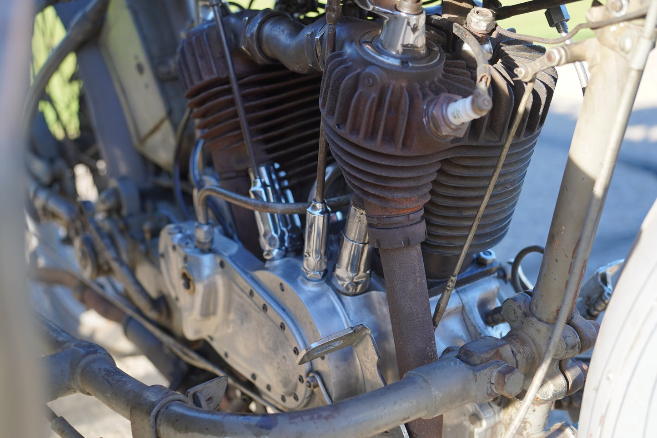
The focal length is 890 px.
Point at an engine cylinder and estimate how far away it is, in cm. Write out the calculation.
Position in the image: (481, 162)
Edges: (436, 277), (539, 46)
Apparent size = sqrt((539 - 436)**2 + (277 - 46)**2) = 253 px
Actual size ~ 18.4 cm
Depth = focal length * actual size / apparent size = 890 * 18.4 / 253 = 64.7 cm
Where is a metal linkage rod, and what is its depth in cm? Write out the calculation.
Position in the image: (481, 208)
Edges: (434, 328), (533, 79)
Apparent size = sqrt((533 - 434)**2 + (328 - 79)**2) = 268 px
Actual size ~ 19.1 cm
Depth = focal length * actual size / apparent size = 890 * 19.1 / 268 = 63.4 cm
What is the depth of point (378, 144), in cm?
59.3
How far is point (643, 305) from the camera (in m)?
0.551
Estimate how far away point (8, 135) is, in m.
0.453
